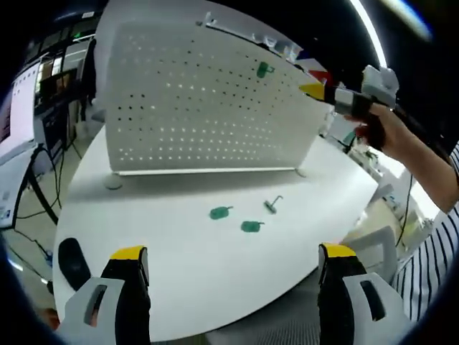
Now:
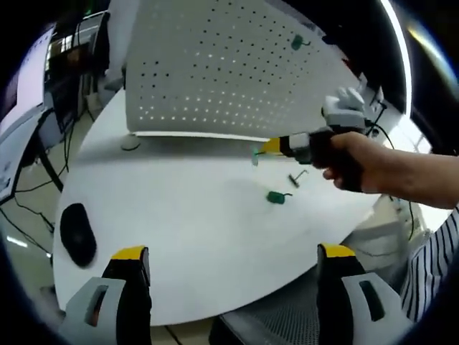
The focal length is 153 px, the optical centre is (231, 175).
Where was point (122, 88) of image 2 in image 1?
[106, 123]
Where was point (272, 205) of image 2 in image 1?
[247, 233]
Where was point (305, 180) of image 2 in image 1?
[281, 204]
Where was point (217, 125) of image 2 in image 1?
[192, 161]
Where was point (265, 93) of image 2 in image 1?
[235, 125]
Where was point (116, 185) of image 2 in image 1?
[104, 222]
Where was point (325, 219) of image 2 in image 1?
[305, 239]
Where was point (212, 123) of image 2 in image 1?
[187, 160]
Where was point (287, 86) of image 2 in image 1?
[256, 115]
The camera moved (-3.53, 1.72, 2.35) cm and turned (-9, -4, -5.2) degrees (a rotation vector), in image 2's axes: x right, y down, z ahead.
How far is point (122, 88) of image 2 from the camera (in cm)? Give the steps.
Same point in image 1: (106, 123)
Lens distortion: too large to triangulate
Estimated depth ≈ 47.5 cm
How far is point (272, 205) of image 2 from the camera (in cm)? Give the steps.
Same point in image 1: (247, 233)
Lens distortion: small
Corrected for the turn = (247, 233) rotated by (9, 4, 5.2) degrees = (253, 209)
Shift in x = 253 − 272 = -19 px
Pixels from centre = 253 − 231 = 22 px
Depth = (focal length × move right − pixels from centre × move ahead) ÷ shift = (153 × (-3.53) − 22 × 2.35) ÷ (-19) = (-540.09 − 51.7) ÷ (-19) = -591.79 ÷ (-19) = 31.1 cm
